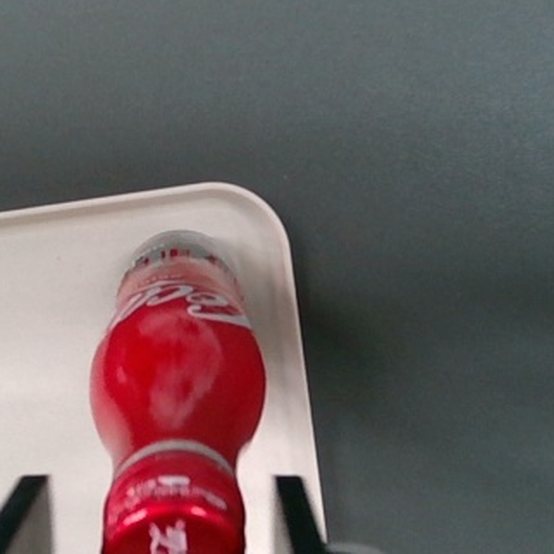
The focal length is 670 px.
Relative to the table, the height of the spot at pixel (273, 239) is 0.0 inches.
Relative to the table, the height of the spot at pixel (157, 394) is 5.4 inches.
